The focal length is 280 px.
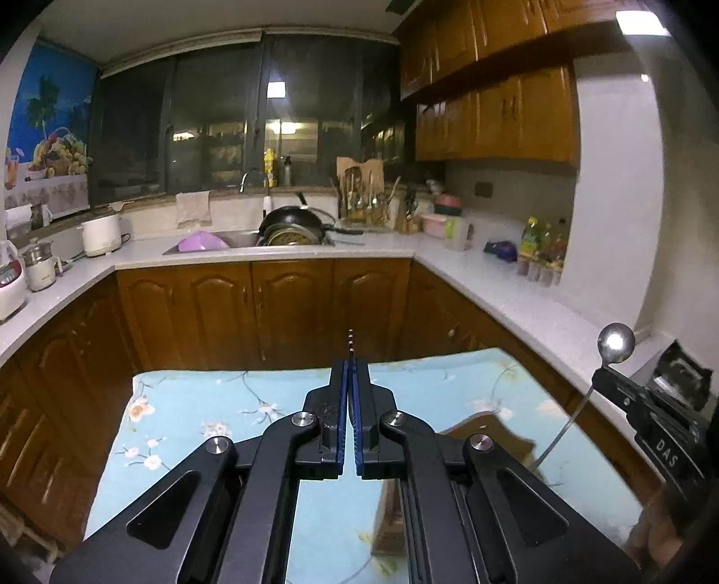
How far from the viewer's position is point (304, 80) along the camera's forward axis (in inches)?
55.53

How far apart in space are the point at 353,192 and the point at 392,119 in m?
0.743

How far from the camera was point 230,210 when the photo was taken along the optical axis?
1491 mm

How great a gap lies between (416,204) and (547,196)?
0.733 m

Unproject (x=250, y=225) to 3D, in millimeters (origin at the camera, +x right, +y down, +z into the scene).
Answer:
(-562, -414, 1546)

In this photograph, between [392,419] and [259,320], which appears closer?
[392,419]

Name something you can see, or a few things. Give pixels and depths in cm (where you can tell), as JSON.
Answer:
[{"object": "spoon", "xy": [615, 343]}, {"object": "light blue floral cloth", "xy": [215, 404], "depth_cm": 40.3}, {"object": "sink", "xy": [233, 240]}, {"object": "utensil rack", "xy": [364, 202], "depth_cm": 145.2}]

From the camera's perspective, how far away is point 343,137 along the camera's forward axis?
5.260 ft

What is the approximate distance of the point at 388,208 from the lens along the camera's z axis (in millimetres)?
1565

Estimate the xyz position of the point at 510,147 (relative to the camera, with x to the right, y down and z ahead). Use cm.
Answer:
(64.4, -57.9, 83.2)

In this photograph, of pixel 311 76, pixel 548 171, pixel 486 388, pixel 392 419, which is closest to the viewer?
pixel 392 419

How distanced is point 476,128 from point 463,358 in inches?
42.23

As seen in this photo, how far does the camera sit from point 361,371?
110 mm

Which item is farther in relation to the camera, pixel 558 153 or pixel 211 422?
pixel 558 153

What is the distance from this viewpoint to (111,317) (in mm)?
933

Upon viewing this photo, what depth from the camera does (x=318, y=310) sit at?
4.095 ft

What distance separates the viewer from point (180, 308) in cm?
111.2

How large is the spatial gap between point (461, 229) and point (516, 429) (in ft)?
3.528
